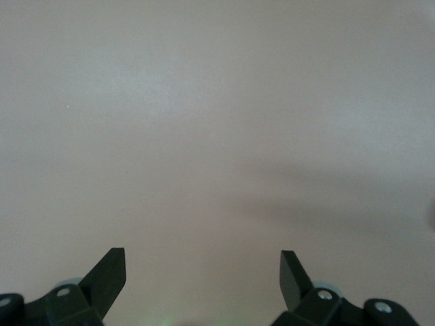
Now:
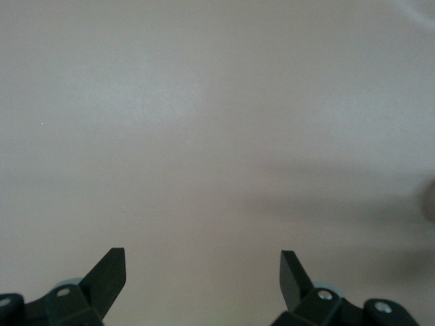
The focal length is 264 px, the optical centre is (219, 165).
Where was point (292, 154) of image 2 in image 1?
[313, 156]
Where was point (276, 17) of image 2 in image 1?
[310, 20]
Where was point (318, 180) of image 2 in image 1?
[336, 184]
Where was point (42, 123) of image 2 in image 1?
[69, 107]
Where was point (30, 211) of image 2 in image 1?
[50, 192]
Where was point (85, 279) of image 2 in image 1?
on the gripper
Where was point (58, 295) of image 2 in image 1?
on the gripper
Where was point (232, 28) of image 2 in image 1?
[265, 27]
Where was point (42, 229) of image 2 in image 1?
[60, 211]
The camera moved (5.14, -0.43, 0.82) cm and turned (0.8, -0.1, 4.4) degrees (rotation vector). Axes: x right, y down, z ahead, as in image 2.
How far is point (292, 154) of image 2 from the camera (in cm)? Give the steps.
Match in image 1: (313, 156)
Lens distortion: small
Corrected for the turn = (313, 156) rotated by (-0.8, 0.1, -4.4) degrees = (313, 152)
Disparity in x = 313 - 292 = 21 px
Pixels from centre = 313 - 219 = 94 px
Depth = (focal length · move right - pixels from centre · move ahead) / disparity = (264 · 5.14 - 94 · 0.82) / 21 = (1356.96 - 77.08) / 21 = 1279.88 / 21 = 60.9 cm
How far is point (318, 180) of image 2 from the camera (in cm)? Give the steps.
Match in image 1: (336, 184)
Lens distortion: small
Corrected for the turn = (336, 184) rotated by (-0.8, 0.1, -4.4) degrees = (338, 179)
Disparity in x = 338 - 318 = 20 px
Pixels from centre = 338 - 219 = 119 px
Depth = (focal length · move right - pixels from centre · move ahead) / disparity = (264 · 5.14 - 119 · 0.82) / 20 = (1356.96 - 97.58) / 20 = 1259.38 / 20 = 63.0 cm
